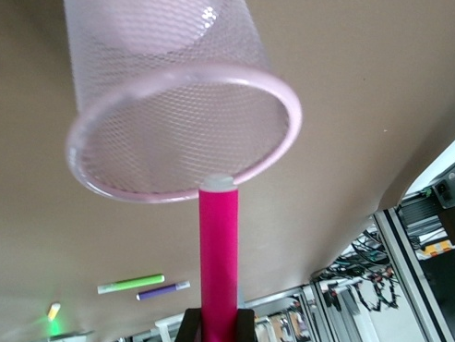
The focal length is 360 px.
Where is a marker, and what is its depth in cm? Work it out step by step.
Pixel: (220, 264)
Edge pixels: (201, 293), (237, 293)
Size in pixels = 237 - 201 = 36 px
Actual size ~ 1.5 cm
Depth = focal length * actual size / size in pixels = 360 * 1.5 / 36 = 15.0 cm
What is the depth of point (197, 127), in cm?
18.0
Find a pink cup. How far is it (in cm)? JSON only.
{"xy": [164, 89], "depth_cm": 10.5}
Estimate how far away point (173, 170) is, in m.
0.177
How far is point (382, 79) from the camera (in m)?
0.307
